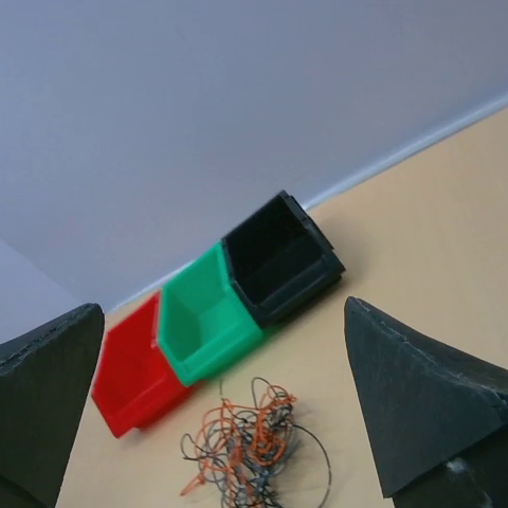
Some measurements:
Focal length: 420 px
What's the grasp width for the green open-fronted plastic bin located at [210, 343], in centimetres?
10.9 cm.
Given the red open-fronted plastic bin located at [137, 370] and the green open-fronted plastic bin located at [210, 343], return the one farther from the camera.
The red open-fronted plastic bin.
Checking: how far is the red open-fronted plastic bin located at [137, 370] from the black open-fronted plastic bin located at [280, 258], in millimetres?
269 mm.
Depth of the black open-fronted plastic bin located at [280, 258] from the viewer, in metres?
0.587 m.
